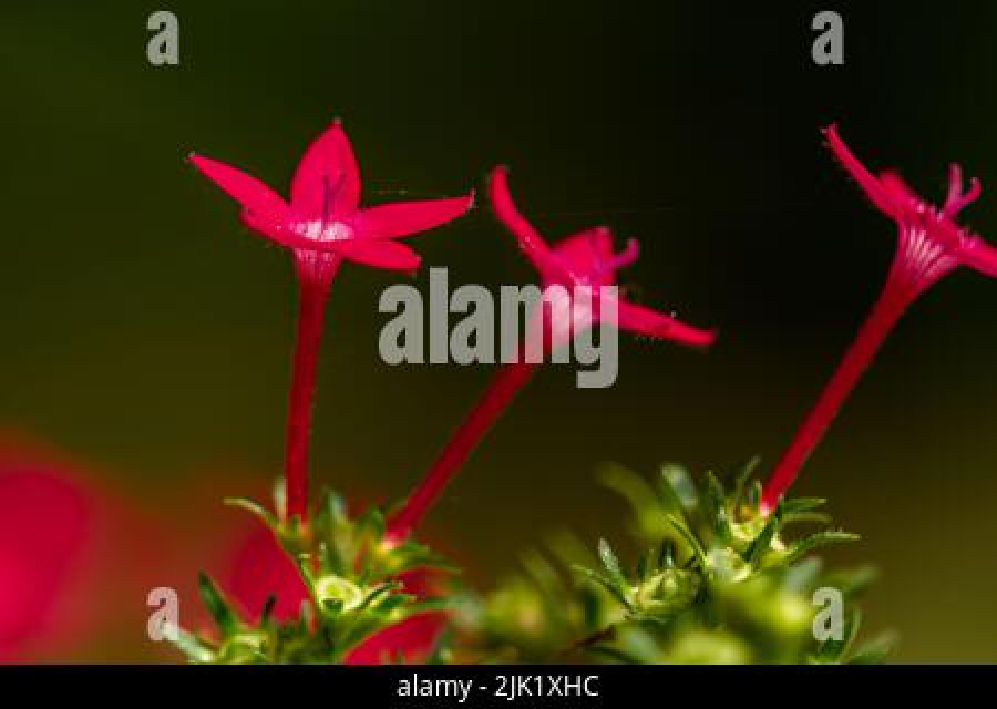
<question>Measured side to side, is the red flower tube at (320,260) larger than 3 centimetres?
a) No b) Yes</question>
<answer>a)</answer>
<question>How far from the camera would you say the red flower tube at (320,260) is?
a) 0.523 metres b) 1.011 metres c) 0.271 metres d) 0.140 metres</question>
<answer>d)</answer>
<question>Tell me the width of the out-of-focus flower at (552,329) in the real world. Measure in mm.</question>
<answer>18 millimetres</answer>
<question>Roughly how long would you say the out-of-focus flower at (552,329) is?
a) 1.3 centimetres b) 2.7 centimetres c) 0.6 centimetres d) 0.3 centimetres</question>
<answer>b)</answer>
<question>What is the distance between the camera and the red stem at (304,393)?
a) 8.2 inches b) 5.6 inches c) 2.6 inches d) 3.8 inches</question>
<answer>b)</answer>
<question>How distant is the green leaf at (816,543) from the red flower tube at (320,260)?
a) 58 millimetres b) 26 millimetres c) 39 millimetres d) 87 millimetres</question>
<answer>c)</answer>
